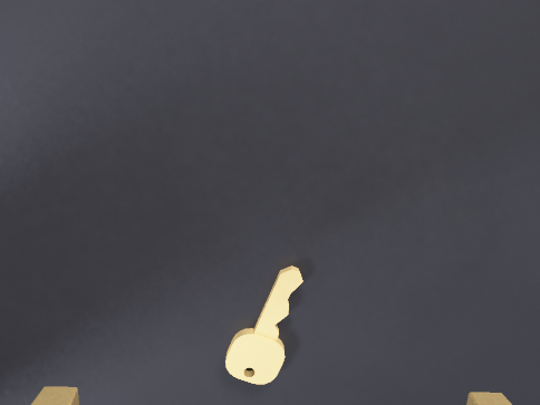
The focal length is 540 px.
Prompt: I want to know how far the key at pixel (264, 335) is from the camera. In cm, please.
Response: 18.6 centimeters

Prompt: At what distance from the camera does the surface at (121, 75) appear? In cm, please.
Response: 15.8 centimeters

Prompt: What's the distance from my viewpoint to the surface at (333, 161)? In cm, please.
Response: 16.9 centimeters

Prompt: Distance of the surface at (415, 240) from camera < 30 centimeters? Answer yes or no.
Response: yes

